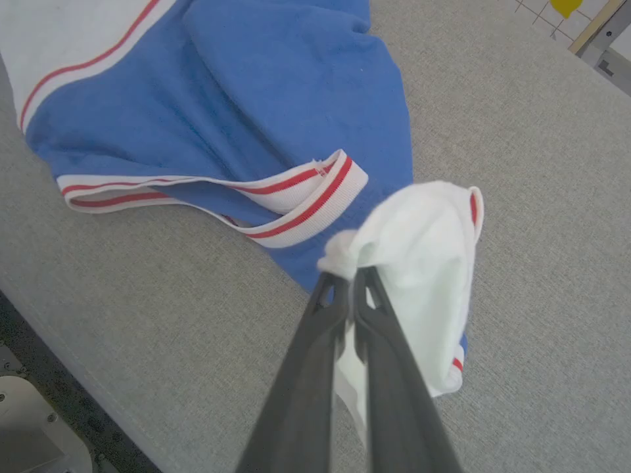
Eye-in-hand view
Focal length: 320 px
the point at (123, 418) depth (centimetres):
19.8
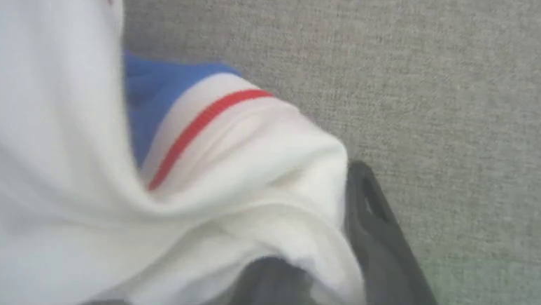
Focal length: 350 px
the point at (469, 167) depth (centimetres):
9.0
